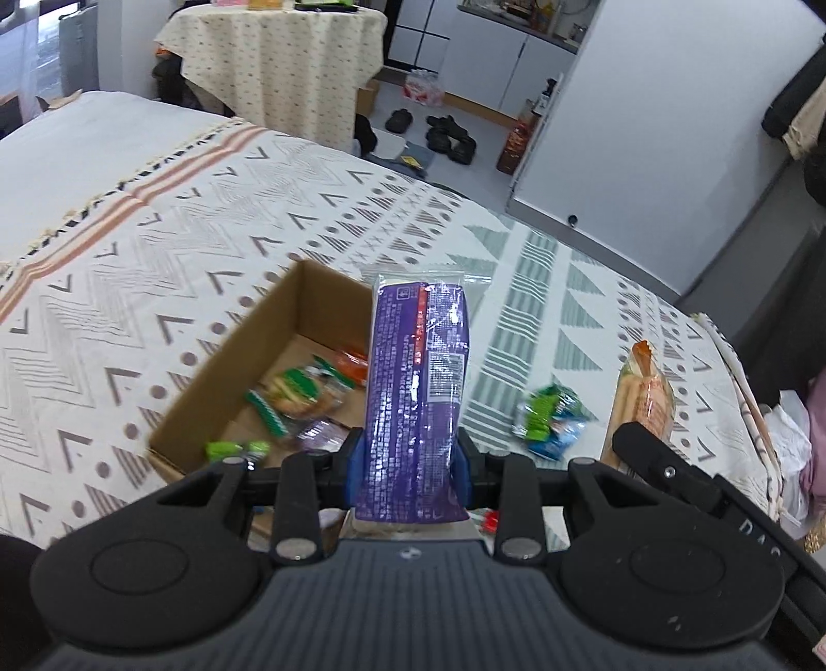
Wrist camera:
the move from the purple pack at (x=419, y=320) to the cardboard box at (x=316, y=310) in camera left/right, up/down, forward/back? Answer: 8.5 cm to the left, 2.0 cm up, 18.9 cm forward.
For grasp planning: is the width of the purple pack less than 5 cm? Answer: Yep.
